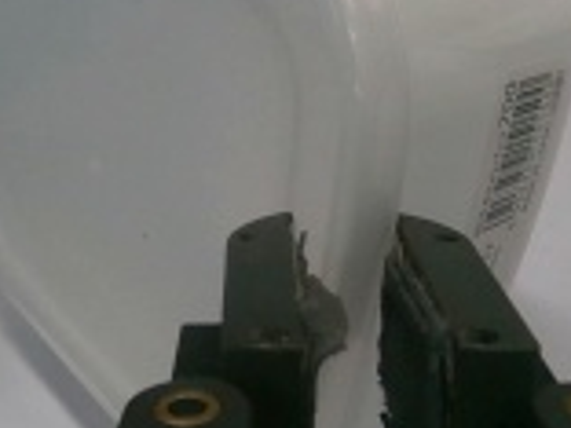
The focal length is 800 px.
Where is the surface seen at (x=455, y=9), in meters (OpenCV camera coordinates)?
(0.023, -0.028, 0.109)

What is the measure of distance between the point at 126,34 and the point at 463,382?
0.095 m

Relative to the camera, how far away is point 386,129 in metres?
0.097

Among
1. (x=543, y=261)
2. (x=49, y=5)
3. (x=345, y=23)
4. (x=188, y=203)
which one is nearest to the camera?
(x=345, y=23)

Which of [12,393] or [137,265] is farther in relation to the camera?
[12,393]

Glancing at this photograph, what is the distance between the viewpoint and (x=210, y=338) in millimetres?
84

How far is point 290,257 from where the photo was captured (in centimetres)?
9.3

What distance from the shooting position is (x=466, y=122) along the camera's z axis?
0.118m

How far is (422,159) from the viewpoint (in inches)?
4.39

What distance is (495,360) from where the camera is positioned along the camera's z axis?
75 millimetres

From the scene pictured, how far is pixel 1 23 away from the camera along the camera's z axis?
176 mm

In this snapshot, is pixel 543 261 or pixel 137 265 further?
pixel 543 261

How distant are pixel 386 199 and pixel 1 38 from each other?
0.372 feet

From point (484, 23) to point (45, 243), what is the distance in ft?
0.395

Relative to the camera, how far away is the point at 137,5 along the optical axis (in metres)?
0.136

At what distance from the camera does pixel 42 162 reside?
18.3cm

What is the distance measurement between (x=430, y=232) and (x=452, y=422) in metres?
0.030

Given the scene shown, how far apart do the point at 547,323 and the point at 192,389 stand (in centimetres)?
13.7

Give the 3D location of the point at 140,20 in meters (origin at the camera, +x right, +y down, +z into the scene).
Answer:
(-0.025, -0.033, 0.137)

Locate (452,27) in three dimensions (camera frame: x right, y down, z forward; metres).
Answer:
(0.022, -0.025, 0.108)

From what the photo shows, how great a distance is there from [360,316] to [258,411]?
0.040 metres

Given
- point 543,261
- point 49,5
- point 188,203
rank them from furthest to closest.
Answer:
point 543,261, point 49,5, point 188,203
